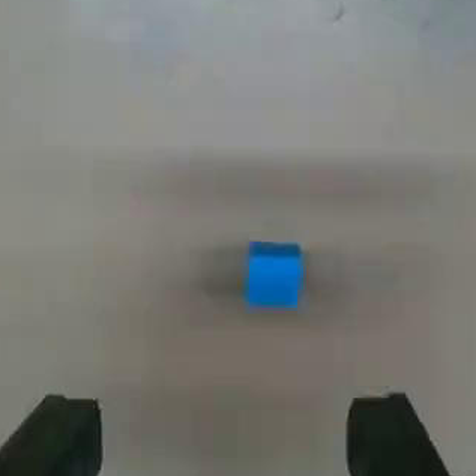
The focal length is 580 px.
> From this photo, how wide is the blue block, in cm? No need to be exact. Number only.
4
